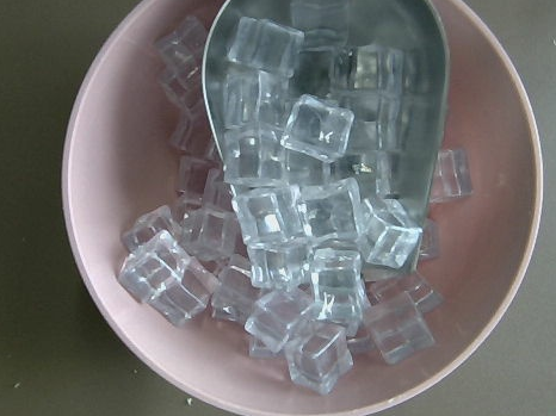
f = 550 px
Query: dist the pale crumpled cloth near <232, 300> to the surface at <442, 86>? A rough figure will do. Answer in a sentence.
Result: I don't see a pale crumpled cloth.
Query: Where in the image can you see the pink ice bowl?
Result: <100, 160>
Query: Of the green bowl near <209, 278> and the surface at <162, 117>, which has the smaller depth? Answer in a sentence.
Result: I'd need a view that shows the green bowl, and this one doesn't.
